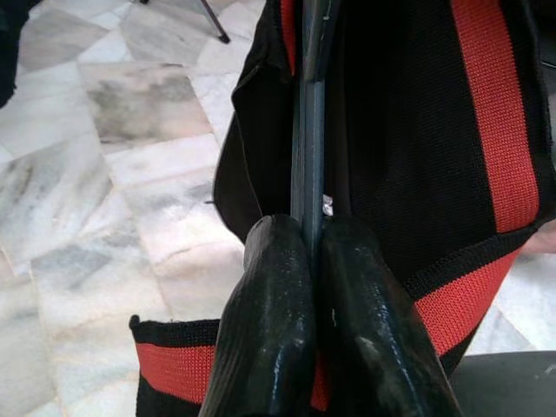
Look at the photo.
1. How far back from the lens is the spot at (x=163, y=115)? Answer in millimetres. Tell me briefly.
Roughly 1073 millimeters from the viewpoint.
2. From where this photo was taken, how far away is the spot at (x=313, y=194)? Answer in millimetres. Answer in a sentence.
I'd estimate 86 millimeters.
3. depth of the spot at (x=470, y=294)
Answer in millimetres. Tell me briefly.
90 millimeters from the camera.
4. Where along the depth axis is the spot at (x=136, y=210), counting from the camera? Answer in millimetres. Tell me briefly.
Depth: 941 millimeters.
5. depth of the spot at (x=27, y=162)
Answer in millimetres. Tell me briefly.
Depth: 990 millimeters.
